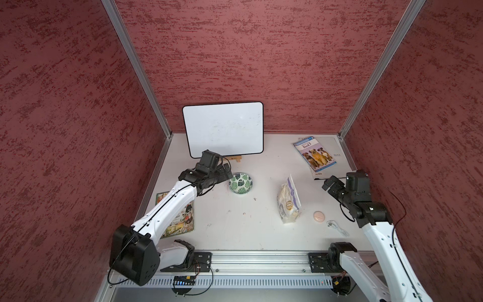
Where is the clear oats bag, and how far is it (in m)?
(289, 205), 0.767 m
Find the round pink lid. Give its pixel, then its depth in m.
(319, 216), 0.871 m
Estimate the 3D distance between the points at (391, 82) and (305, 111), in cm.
42.6
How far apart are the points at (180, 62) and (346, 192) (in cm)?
93.2
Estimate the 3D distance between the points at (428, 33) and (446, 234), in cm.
72.7
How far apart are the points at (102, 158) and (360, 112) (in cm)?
131.8
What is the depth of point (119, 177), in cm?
79.0
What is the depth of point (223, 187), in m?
0.973
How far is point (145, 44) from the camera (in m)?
0.843
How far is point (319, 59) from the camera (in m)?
0.888
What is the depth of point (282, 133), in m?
1.274
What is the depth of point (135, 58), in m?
0.867
